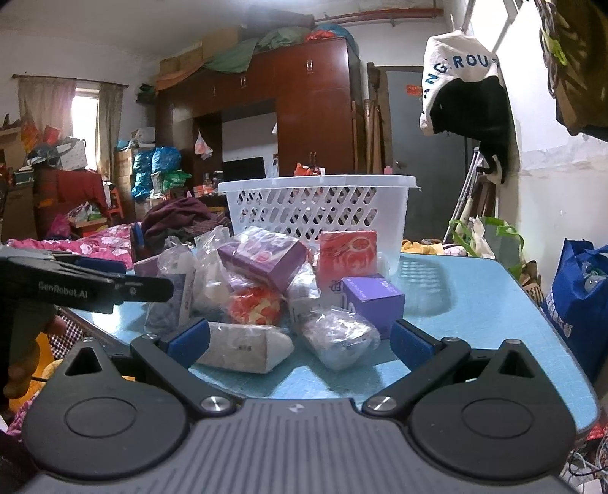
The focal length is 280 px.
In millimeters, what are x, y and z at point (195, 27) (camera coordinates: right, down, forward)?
(-1407, -3016, 2682)

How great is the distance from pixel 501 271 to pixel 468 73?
1.317 m

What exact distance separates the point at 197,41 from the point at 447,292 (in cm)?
445.5

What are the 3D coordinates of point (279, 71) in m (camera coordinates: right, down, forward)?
(-0.218, -1.870, 2.480)

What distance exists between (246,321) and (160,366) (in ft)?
0.430

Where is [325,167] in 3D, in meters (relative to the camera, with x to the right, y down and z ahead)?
(0.229, -0.808, 2.592)

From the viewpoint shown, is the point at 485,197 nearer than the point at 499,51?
No

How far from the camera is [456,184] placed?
244.1 cm

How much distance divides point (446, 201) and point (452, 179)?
228 millimetres

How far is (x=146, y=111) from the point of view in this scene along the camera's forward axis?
339.6 cm

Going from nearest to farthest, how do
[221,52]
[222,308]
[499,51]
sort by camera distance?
1. [222,308]
2. [499,51]
3. [221,52]

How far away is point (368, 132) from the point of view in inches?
105.42

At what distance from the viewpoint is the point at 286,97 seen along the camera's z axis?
254.2cm

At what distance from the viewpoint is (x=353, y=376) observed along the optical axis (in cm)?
17.4

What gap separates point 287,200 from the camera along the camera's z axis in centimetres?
36.3

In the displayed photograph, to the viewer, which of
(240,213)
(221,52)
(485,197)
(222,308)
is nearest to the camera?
(222,308)

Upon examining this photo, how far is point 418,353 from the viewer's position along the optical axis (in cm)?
9.5

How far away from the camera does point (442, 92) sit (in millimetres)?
1091

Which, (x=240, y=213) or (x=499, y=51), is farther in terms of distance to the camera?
(x=499, y=51)

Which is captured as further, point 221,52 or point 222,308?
point 221,52

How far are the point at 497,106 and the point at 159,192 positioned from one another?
3300 millimetres

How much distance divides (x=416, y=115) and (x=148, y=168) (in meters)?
3.144

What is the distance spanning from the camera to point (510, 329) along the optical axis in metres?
0.202
